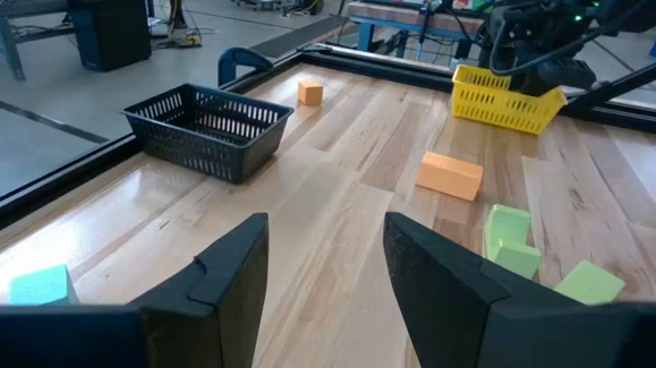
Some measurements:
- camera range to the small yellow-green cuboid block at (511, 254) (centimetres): 28
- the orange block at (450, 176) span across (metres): 0.04
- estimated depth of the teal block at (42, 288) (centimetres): 22
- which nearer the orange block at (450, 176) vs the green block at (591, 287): green block
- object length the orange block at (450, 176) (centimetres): 6
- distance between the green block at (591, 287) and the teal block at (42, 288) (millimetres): 376
